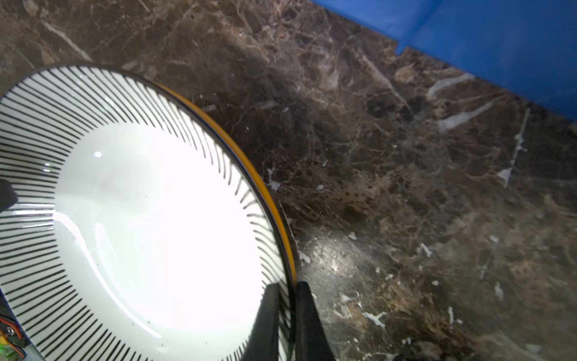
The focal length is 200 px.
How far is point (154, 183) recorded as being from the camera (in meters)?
0.124

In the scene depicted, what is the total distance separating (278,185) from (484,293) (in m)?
0.127

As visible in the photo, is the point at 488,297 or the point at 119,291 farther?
the point at 119,291

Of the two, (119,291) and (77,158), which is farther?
(119,291)

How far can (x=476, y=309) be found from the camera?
0.113 meters

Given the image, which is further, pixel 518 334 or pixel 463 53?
pixel 518 334

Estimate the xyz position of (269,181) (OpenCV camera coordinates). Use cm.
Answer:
(-1.2, 0.1, 12.7)

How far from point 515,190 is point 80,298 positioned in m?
0.275

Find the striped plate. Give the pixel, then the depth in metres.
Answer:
(140, 203), 0.131 metres

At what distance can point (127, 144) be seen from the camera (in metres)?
0.119

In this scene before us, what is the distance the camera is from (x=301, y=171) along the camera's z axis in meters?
0.121

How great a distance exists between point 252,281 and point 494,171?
5.44 inches

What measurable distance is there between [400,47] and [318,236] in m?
0.103

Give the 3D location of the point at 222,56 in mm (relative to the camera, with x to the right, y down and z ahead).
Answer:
(-39, -68, 119)

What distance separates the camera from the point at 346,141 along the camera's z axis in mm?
112

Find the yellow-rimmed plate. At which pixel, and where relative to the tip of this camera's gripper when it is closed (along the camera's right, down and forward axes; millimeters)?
(156, 223), offset (-85, -23, 37)

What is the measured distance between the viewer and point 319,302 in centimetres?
13.5

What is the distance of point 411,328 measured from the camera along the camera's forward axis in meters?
0.124

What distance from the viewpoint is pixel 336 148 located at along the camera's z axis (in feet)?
0.374
